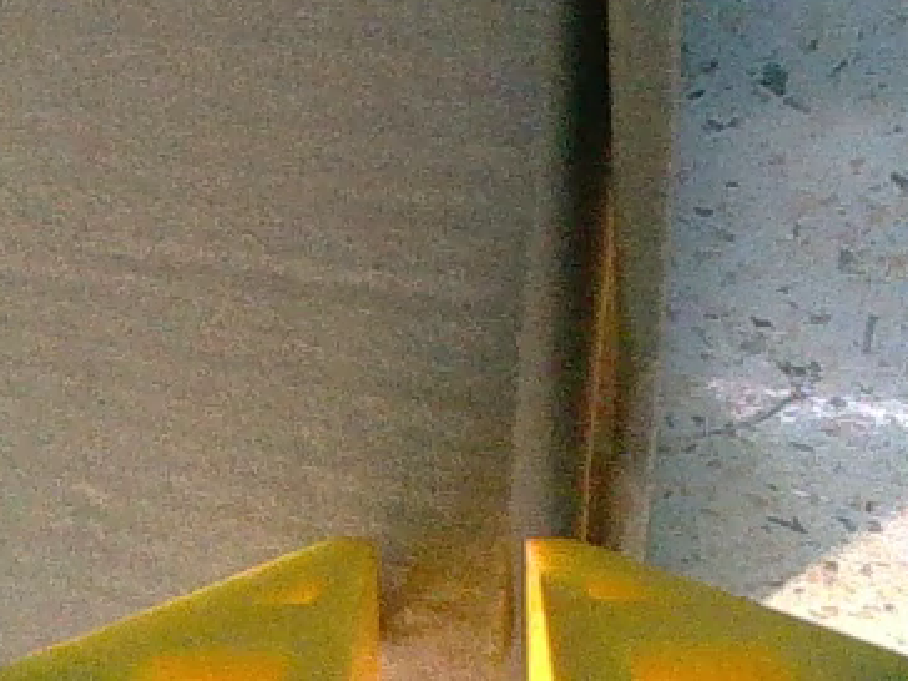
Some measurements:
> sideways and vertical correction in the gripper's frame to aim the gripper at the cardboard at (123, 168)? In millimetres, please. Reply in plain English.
To line the gripper up with the cardboard at (123, 168) in its own frame, it should move 35 millimetres left and 31 millimetres up.
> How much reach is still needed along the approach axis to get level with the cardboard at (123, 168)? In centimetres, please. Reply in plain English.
In the gripper's forward direction, the gap from the tips to the cardboard at (123, 168) measures 2.9 centimetres.
